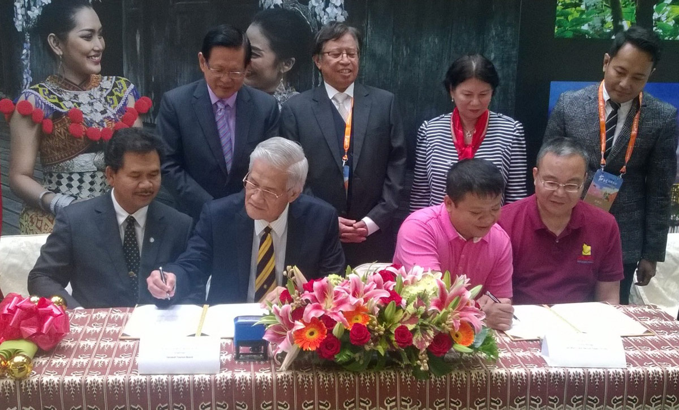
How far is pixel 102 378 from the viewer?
1.56 meters

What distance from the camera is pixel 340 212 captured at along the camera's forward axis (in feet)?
9.89

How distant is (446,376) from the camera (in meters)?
1.63

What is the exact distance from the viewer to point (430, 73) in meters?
3.50

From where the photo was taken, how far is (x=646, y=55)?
273 centimetres

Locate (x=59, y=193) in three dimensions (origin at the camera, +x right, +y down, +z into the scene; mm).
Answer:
(-1530, -60, 3459)

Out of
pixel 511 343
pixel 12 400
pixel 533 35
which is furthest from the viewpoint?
pixel 533 35

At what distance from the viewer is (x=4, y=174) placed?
11.3 ft

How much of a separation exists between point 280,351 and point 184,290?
725 mm

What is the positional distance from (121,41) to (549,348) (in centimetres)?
271

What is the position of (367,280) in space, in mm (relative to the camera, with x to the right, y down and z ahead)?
(74, 198, 1672)

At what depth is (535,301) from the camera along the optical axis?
7.86 feet

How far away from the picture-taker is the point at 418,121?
11.7 feet

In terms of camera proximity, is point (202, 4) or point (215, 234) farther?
point (202, 4)

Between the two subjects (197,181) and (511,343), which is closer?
(511,343)

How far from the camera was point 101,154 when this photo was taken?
3.50m

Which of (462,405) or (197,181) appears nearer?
(462,405)

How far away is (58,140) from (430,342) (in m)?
2.62

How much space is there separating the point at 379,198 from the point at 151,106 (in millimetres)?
1389

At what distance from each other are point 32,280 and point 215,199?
0.87 m

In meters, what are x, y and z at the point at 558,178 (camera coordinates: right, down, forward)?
(0.81, -0.10, 2.34)

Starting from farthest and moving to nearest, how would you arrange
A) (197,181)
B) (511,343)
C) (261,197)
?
(197,181), (261,197), (511,343)

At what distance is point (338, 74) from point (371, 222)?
0.71 metres
